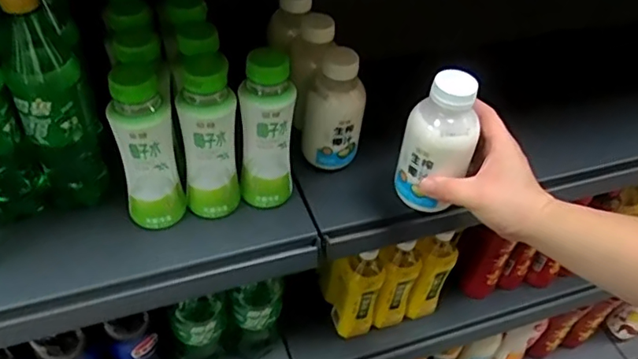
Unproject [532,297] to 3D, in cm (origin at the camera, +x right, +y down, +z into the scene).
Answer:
(39.6, 21.9, 101.8)

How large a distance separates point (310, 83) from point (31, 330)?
0.374 meters

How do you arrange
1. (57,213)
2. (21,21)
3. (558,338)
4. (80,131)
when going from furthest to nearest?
(558,338) > (57,213) > (80,131) > (21,21)

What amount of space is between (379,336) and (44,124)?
0.671 m

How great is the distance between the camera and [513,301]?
1.016m

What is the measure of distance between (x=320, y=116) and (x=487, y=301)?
59.3cm

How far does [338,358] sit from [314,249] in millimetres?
408

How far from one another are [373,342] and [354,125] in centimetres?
49.1

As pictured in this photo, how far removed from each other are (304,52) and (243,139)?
146 millimetres

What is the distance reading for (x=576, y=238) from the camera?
19.24 inches

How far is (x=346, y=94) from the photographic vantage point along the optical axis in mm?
596

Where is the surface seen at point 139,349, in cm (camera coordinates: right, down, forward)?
(-25.1, 23.7, 76.4)

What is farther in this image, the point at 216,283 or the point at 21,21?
the point at 216,283

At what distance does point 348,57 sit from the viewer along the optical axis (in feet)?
1.916

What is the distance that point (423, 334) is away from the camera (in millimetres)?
980

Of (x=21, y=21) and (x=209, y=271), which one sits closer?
(x=21, y=21)

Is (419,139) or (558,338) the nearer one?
(419,139)

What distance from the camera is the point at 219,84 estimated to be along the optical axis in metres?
0.491

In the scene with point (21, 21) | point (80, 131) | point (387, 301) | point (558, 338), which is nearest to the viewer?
point (21, 21)

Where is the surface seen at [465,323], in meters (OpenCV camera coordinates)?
(0.266, 0.261, 0.995)

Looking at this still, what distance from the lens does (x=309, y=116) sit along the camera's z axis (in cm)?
61.4

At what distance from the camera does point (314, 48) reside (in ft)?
2.053

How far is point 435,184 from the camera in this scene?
525 mm
